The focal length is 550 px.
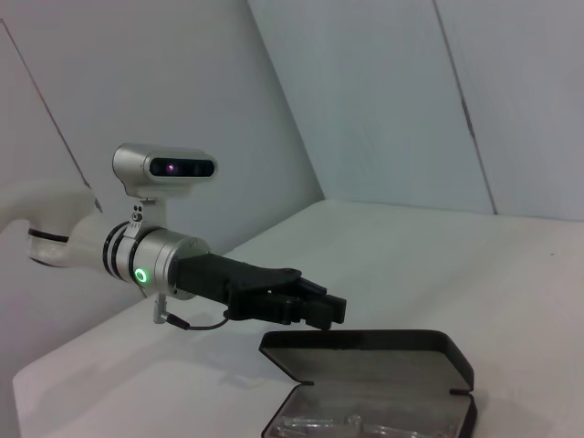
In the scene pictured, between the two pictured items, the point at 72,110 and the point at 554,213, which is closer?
the point at 554,213

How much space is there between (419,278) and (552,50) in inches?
10.44

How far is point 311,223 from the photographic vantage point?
0.89 m

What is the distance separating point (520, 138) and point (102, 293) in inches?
24.64

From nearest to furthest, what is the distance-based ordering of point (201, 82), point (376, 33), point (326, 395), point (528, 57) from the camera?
point (326, 395) < point (528, 57) < point (376, 33) < point (201, 82)

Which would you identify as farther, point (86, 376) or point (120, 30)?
point (120, 30)

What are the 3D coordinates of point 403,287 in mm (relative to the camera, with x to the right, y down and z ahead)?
(114, 73, 598)

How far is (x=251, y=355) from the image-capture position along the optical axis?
0.56 m

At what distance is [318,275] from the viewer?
2.293 ft

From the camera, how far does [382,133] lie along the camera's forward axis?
0.79 m

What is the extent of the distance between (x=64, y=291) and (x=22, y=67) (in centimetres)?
32.3

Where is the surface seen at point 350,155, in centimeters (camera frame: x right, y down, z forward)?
(8.3, -10.3, 87.5)

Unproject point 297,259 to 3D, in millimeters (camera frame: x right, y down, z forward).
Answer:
(-1, 55, 768)

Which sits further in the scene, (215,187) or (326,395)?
(215,187)

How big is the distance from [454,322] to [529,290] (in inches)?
3.06

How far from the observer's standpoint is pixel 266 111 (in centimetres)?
95.8

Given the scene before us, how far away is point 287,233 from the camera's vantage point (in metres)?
0.88

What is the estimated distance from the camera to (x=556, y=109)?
569 mm

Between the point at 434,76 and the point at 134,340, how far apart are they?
0.49 meters

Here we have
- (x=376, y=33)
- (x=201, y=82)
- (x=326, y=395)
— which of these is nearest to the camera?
(x=326, y=395)

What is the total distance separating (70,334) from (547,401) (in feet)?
2.23

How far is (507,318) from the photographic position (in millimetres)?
494

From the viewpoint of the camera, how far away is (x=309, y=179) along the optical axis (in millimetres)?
1017
